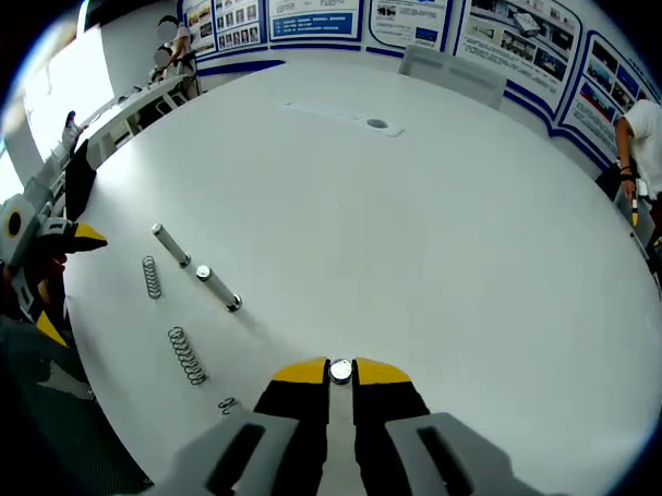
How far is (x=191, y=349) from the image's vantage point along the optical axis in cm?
16.1

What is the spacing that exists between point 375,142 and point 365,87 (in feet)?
1.116

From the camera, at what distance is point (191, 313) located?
0.179m

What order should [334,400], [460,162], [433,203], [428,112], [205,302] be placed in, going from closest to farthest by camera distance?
[334,400]
[205,302]
[433,203]
[460,162]
[428,112]

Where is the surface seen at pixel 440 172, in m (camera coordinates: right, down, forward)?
(0.158, -0.111, 0.296)

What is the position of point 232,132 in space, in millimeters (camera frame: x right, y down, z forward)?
(-188, -218, 369)

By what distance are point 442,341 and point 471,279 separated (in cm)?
7.5

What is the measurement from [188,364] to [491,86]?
106.7 centimetres

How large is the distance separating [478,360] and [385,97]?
1.909ft

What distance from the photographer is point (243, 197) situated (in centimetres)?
26.2

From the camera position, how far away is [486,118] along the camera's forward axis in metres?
0.490

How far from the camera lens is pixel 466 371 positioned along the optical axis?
14.9 centimetres

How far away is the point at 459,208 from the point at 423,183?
0.058 metres

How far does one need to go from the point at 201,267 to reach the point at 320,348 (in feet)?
0.350

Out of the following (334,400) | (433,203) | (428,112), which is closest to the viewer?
(334,400)

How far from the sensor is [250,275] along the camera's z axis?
0.668 ft

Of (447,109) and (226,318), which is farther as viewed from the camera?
(447,109)

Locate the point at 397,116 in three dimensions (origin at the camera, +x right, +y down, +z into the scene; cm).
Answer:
(13.5, -27.7, 41.0)

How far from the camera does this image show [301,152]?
1.038 feet

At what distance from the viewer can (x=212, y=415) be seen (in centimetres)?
13.0

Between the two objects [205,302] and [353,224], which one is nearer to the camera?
[205,302]

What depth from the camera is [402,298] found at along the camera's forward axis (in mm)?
191

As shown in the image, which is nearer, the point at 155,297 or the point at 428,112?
the point at 155,297
